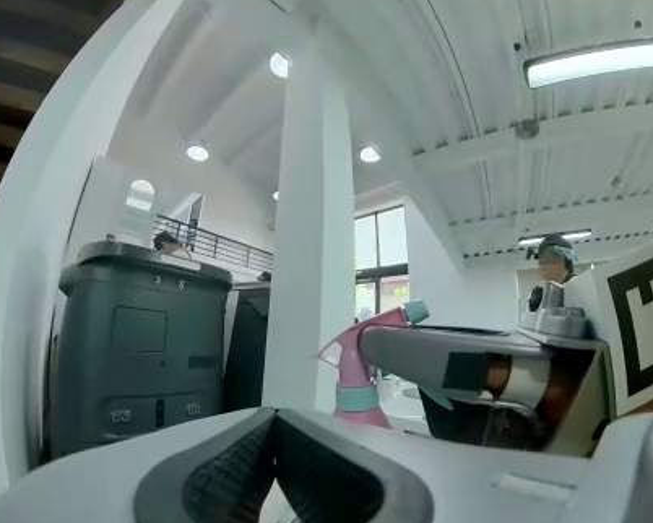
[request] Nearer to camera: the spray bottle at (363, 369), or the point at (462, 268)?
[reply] The spray bottle at (363, 369)
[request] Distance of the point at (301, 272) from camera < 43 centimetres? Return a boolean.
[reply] False
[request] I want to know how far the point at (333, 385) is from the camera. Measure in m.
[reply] Approx. 0.705 metres
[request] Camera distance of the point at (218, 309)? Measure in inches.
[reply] Approx. 30.7 inches
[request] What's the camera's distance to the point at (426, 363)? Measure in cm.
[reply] Approx. 12.2 centimetres
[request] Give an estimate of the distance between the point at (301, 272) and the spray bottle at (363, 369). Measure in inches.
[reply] Approx. 25.7 inches
